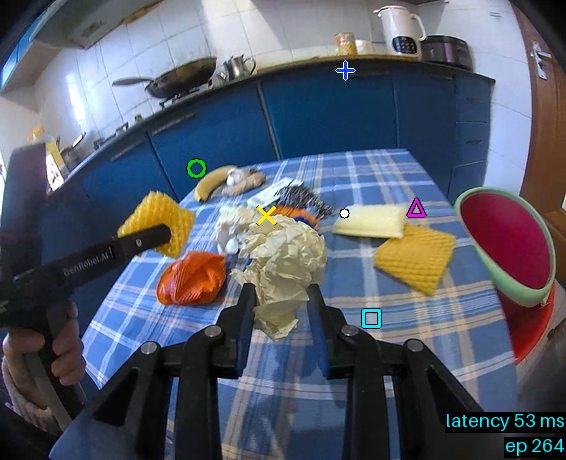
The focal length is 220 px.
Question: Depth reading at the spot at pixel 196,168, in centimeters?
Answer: 65.8

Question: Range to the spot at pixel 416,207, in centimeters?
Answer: 27.0

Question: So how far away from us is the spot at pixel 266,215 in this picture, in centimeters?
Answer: 25.4

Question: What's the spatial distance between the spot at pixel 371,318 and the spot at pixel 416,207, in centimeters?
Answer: 18.7

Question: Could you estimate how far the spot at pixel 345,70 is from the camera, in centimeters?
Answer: 52.8

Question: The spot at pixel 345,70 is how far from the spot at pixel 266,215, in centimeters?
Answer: 61.4

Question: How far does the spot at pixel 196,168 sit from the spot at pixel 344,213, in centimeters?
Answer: 56.5

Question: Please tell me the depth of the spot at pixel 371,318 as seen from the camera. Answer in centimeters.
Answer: 17.3

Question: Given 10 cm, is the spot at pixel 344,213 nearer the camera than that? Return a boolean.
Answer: false

